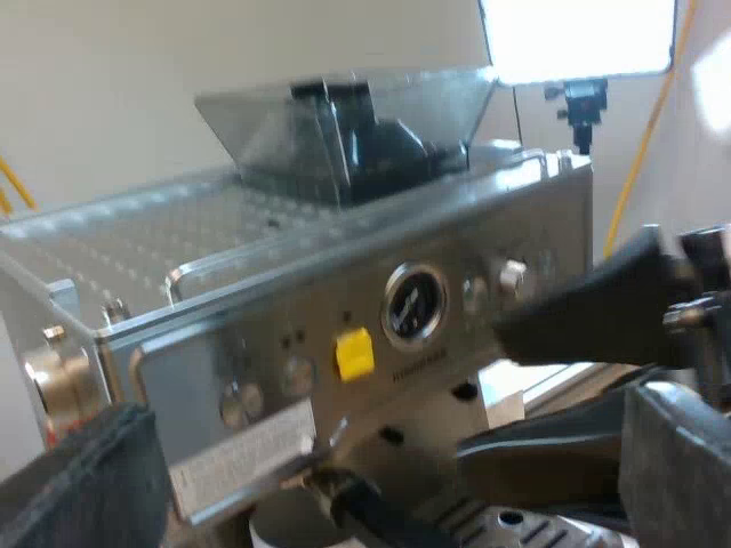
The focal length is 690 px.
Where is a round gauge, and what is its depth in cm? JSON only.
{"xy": [415, 303], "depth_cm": 35.1}
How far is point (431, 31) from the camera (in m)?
1.08
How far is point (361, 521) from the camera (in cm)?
34.0
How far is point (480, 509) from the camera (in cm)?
54.3
